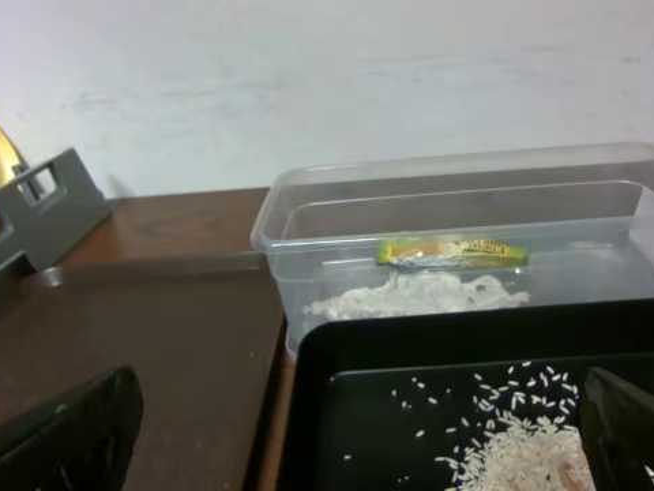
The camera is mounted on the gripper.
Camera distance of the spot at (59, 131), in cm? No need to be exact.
63 centimetres.
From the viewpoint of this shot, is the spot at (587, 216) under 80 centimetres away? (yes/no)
Yes.
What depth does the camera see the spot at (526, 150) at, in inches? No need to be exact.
15 inches.
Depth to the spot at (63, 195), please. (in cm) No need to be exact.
55 centimetres.
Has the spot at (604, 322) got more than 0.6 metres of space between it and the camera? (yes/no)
No.
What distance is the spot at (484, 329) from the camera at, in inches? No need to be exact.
12 inches.
